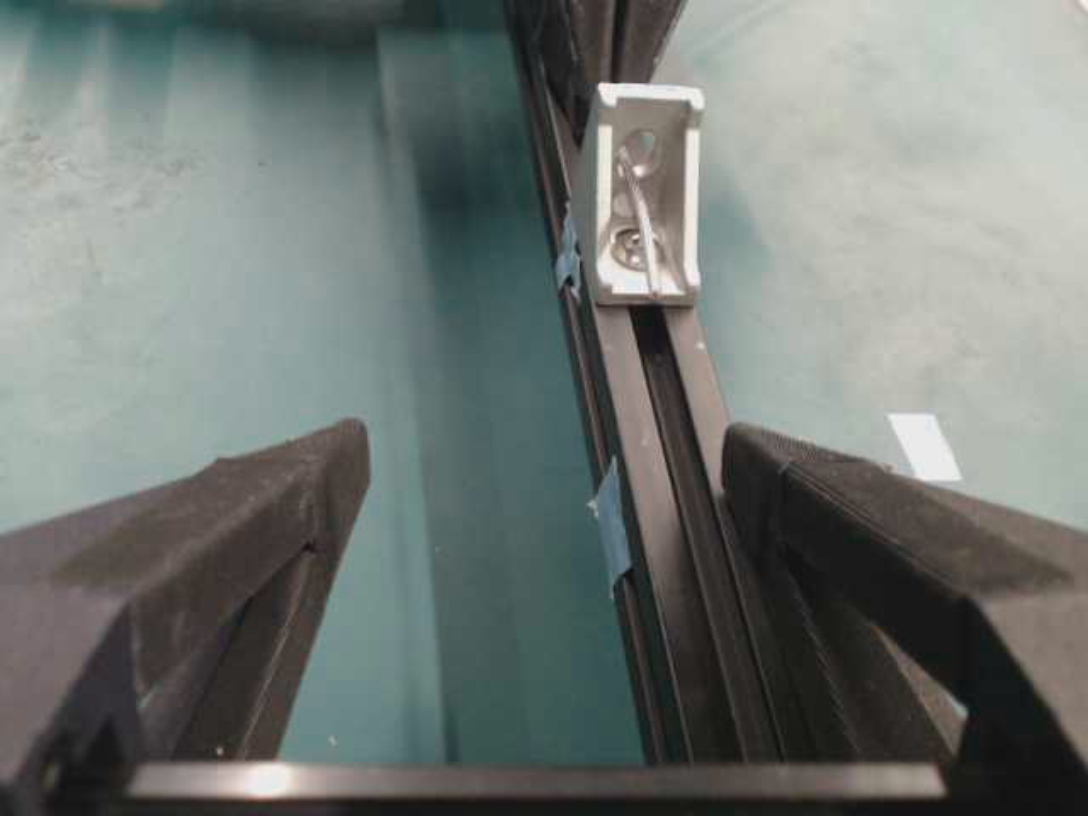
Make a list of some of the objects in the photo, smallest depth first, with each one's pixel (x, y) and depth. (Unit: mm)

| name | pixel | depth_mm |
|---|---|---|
| blue tape piece | [607, 504] | 176 |
| silver metal corner bracket | [634, 204] | 199 |
| blue tape piece | [566, 266] | 209 |
| white paper piece | [930, 456] | 228 |

